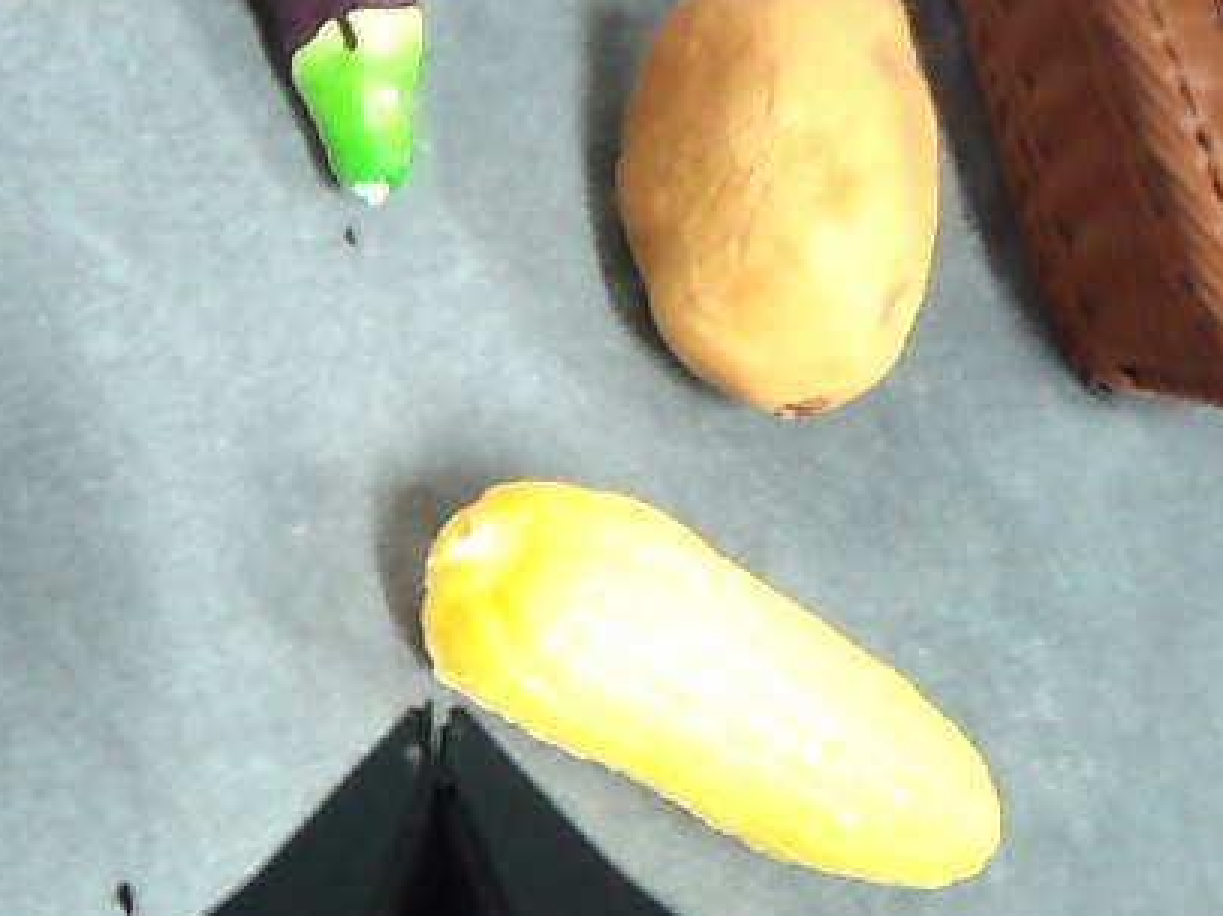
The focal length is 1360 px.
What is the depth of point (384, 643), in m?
0.237
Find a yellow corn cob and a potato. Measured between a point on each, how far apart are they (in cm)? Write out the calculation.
Yellow corn cob: pixel (576, 613), depth ≈ 21.5 cm
Potato: pixel (778, 191), depth ≈ 25.4 cm
Difference in the image plane ≈ 8.5 cm
Depth difference = 25.4 - 21.5 = 3.9 cm
Distance = √(difference in the image plane² + depth difference²) = √(8.5² + 3.9²) = 9.4 cm
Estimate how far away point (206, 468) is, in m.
0.226
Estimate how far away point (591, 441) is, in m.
0.274
